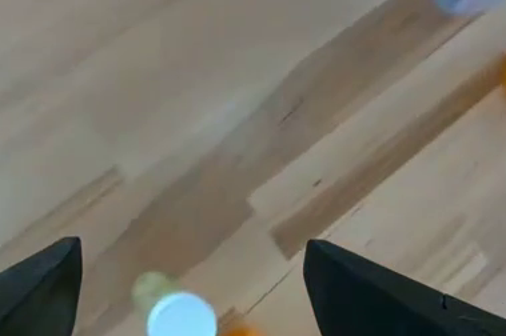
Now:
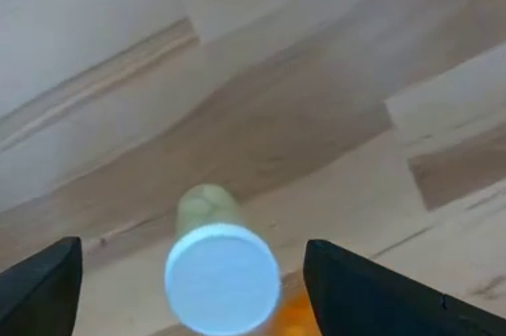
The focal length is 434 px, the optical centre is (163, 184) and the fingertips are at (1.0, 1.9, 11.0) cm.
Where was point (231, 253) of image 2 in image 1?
[184, 309]
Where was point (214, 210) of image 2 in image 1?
[157, 288]
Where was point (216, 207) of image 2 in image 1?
[159, 286]
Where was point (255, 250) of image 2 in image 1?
[197, 304]
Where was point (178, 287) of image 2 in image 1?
out of view
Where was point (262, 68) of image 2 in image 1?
[169, 190]
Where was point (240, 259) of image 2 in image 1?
[190, 312]
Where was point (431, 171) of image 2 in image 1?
[282, 235]
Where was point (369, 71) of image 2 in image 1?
[233, 181]
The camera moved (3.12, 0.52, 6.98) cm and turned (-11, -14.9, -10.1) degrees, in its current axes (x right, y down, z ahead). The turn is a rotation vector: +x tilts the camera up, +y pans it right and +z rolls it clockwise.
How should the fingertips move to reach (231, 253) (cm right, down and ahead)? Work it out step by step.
In image 1: (184, 309)
Lens distortion: small
Without the rotation = (184, 309) rotated by (11, 14.9, 10.1) degrees = (282, 237)
Disparity in x = 282 − 231 = 51 px
Pixels from centre = 282 − 163 = 119 px
Depth = (focal length × move right − pixels from centre × move ahead) / disparity = (434 × 3.12 − 119 × 6.98) / 51 = (1354.08 − 830.62) / 51 = 523.46 / 51 = 10.3 cm
Right of the camera = (x − centre x) × depth / focal length = (231 − 163) × 10.3 / 434 = 1.6 cm
Down from the camera = (y − centre y) × depth / focal length = (253 − 184) × 10.3 / 434 = 1.6 cm
From the fingertips = (right, down, depth) − fingertips = (1.6, 1.6, 10.3) − (1.0, 1.9, 11.0) = (0.6, -0.3, -0.7) cm
Would the fingertips close on that exact spot? yes
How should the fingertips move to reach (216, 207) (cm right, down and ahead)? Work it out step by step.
In image 1: (159, 286)
Lens distortion: small
Without the rotation = (159, 286) rotated by (11, 14.9, 10.1) degrees = (262, 210)
Disparity in x = 262 − 216 = 46 px
Pixels from centre = 262 − 163 = 99 px
Depth = (focal length × move right − pixels from centre × move ahead) / disparity = (434 × 3.12 − 99 × 6.98) / 46 = (1354.08 − 691.02) / 46 = 663.06 / 46 = 14.4 cm
Right of the camera = (x − centre x) × depth / focal length = (216 − 163) × 14.4 / 434 = 1.8 cm
Down from the camera = (y − centre y) × depth / focal length = (207 − 184) × 14.4 / 434 = 0.8 cm
From the fingertips = (right, down, depth) − fingertips = (1.8, 0.8, 14.4) − (1.0, 1.9, 11.0) = (0.8, -1.1, 3.4) cm
Would the fingertips close on that exact spot? no
